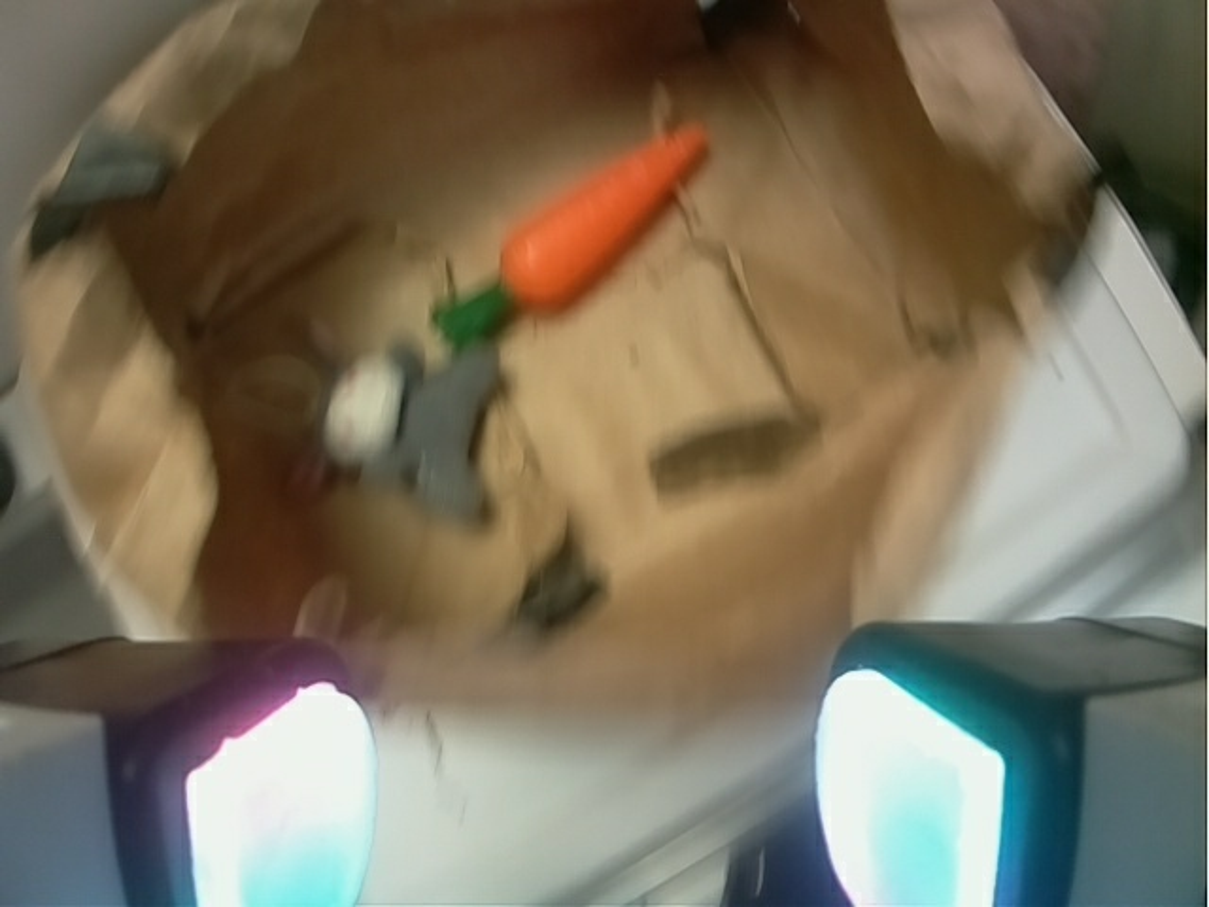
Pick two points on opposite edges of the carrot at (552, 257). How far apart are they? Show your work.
Physical size ~ 12.7 cm
Edges: (455, 347), (697, 124)
Apparent size = sqrt((697 - 455)**2 + (347 - 124)**2) = 329 px
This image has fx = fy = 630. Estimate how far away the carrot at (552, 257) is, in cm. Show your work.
Depth = focal length * physical size / apparent size = 630 * 12.7 / 329 = 24.3 cm
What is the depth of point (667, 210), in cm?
24.3
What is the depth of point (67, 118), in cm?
25.0
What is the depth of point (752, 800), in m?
0.226
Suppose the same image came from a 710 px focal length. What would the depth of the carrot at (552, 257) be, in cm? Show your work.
Depth = focal length * physical size / apparent size = 710 * 12.7 / 329 = 27.4 cm
